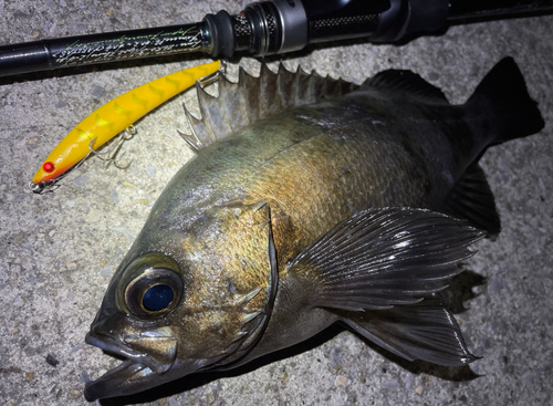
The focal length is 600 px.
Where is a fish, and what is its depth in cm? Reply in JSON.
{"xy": [310, 224], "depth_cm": 24.7}
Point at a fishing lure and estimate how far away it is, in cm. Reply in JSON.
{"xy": [113, 123], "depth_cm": 27.7}
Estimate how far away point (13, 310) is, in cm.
26.2
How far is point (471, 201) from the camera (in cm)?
33.0
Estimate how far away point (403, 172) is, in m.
0.28
